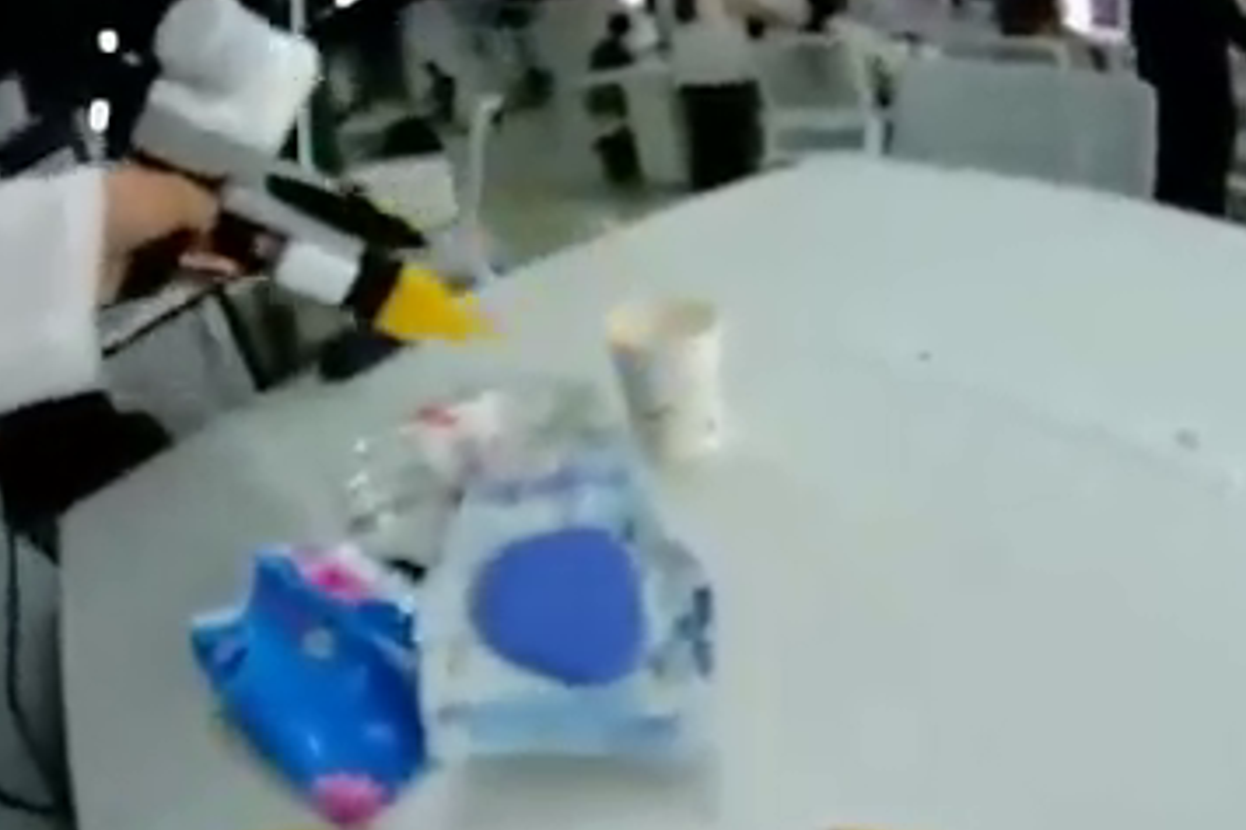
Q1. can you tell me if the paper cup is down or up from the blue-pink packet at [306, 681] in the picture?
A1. Up

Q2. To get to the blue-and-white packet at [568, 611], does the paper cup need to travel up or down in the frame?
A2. Down

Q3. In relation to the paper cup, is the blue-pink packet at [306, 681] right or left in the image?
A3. Left

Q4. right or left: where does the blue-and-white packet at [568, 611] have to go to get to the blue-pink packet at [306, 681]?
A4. Left

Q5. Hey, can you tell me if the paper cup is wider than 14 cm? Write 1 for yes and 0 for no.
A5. 0

